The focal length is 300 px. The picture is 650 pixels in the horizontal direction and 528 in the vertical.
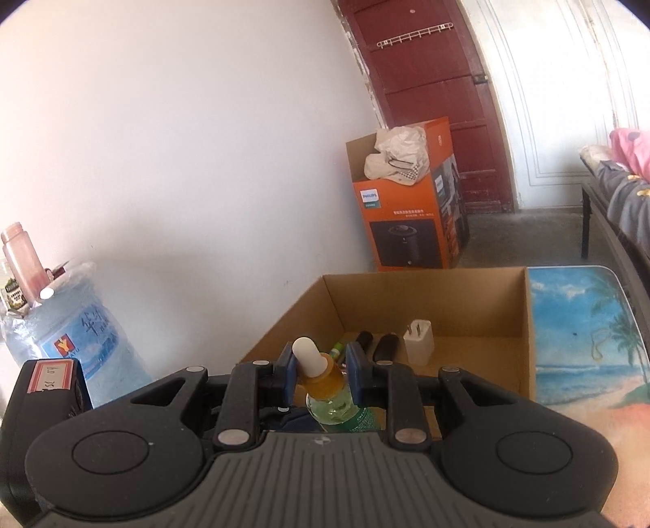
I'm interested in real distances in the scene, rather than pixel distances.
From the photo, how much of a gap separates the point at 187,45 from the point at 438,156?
45.13 inches

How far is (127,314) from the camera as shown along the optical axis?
0.724 metres

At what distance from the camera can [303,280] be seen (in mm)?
1295

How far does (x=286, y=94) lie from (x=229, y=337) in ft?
3.480

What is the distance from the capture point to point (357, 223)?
162.5 centimetres

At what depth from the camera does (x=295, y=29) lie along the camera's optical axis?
1.212 m

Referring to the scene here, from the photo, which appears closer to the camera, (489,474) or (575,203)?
(489,474)

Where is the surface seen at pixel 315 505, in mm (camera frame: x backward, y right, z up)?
(-39, -1, -37)

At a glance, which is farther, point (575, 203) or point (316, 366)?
point (575, 203)

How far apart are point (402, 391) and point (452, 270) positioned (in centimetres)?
32.2

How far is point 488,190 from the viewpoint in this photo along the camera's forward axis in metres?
1.730

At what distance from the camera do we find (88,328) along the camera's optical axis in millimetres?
447

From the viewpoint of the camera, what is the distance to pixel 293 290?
4.089 feet

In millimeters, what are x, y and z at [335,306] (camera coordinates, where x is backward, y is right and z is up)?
(-491, 21, -48)

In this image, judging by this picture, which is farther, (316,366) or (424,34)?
(424,34)

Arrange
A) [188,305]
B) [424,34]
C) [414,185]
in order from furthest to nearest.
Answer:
[424,34] → [414,185] → [188,305]

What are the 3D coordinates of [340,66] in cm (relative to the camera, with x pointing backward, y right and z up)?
(-154.1, 10.9, 129.4)

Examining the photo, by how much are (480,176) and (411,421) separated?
6.748 feet

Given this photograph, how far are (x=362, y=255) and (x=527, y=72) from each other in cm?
152.6

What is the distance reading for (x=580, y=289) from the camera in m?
0.368

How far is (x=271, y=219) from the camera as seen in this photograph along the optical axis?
1.157 metres

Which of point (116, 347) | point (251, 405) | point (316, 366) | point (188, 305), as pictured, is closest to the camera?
point (251, 405)

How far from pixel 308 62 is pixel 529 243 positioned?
59.30 inches
